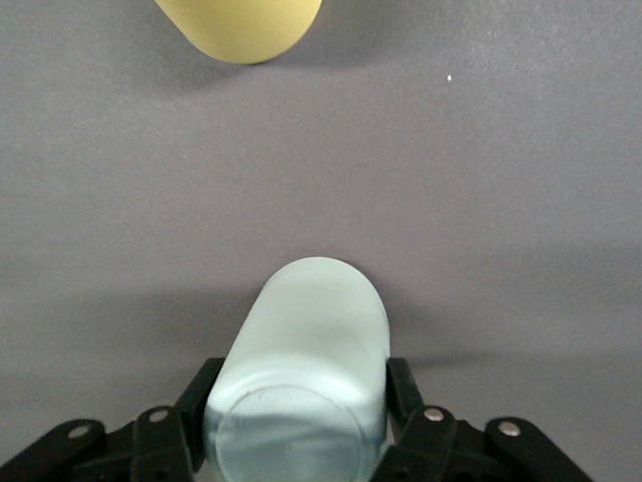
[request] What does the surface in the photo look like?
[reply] It is a plain, smooth grey surface.
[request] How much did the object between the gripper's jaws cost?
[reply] The photo doesn't show its price, so I can't tell.
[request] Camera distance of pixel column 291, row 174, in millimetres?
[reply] 193 mm
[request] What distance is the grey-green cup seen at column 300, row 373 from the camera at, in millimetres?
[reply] 115 mm
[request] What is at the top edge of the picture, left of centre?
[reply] A yellow rounded object, partly out of view
